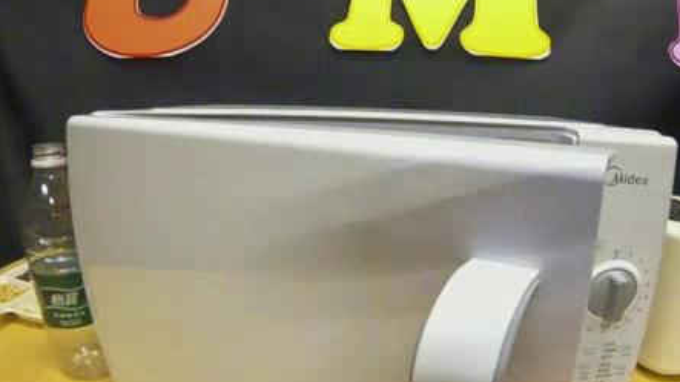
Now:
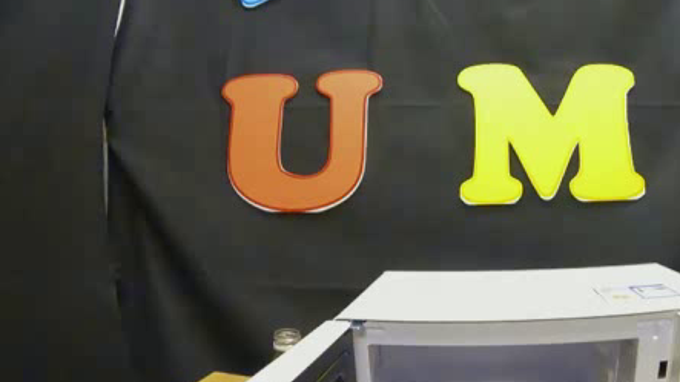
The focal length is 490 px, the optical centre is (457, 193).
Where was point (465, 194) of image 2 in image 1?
[336, 37]
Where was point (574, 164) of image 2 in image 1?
[468, 14]
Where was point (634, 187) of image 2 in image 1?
[537, 46]
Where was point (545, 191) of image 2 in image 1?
[431, 39]
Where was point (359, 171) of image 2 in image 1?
[219, 11]
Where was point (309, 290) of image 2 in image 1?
hidden
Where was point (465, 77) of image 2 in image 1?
out of view
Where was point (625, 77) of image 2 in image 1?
out of view
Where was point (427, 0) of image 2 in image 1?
out of view
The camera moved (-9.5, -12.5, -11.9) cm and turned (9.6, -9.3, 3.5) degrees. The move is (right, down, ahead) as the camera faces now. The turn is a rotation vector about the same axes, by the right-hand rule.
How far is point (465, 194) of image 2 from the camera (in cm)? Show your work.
Same point in image 1: (336, 37)
Lens distortion: too large to triangulate
Estimated depth ≈ 86.7 cm
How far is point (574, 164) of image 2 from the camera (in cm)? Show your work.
Same point in image 1: (468, 14)
Lens distortion: too large to triangulate
Estimated depth ≈ 87.4 cm
